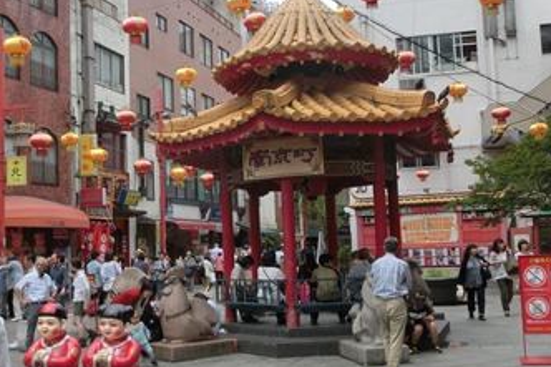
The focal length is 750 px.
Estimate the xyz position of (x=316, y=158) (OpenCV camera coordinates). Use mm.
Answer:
(605, -382, 11677)

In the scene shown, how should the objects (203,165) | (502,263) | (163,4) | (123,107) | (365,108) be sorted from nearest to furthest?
(365,108) < (203,165) < (502,263) < (123,107) < (163,4)

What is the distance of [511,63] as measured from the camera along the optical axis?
115 ft

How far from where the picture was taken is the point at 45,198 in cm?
2483

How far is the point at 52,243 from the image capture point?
25.4m

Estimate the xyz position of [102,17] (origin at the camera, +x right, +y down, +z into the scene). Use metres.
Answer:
(-7.17, -6.88, 30.54)

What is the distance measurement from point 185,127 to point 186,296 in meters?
2.92

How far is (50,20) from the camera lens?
84.9 feet

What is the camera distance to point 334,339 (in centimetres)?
1158

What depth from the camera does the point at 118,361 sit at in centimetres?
601

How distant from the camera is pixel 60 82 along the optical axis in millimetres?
26222

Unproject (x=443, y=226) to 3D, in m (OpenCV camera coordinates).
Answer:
(5.55, 1.44, 25.94)

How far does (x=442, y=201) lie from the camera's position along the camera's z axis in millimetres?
26115

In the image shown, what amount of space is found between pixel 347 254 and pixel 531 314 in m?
13.2

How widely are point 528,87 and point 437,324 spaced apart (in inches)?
963

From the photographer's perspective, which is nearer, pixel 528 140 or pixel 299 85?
pixel 299 85

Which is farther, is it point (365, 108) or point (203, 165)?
point (203, 165)

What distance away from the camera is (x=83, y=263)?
81.6ft

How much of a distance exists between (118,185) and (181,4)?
13285 mm

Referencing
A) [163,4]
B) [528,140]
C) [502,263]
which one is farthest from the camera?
[163,4]

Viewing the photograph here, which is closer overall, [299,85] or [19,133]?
[299,85]

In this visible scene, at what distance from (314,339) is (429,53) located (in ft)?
84.9

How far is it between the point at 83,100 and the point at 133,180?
19.2 ft
